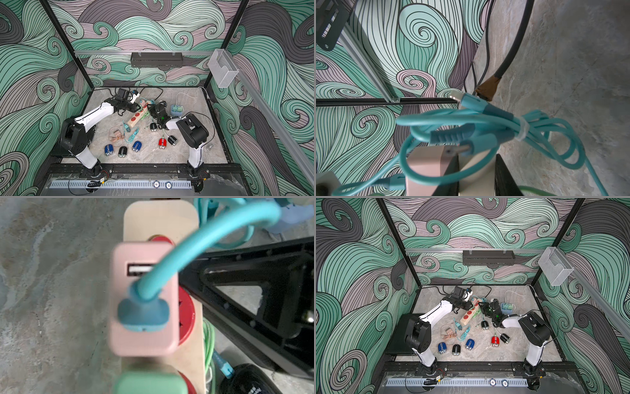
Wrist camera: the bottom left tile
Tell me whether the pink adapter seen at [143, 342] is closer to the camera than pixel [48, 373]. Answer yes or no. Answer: yes
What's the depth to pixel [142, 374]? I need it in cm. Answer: 8.4 cm from the camera.
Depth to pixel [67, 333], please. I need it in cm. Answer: That's 23.3 cm.
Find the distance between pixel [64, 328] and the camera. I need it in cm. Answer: Its depth is about 23.3 cm.
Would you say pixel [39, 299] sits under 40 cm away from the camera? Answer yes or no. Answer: yes
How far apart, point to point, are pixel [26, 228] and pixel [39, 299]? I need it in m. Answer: They're about 0.069 m apart.
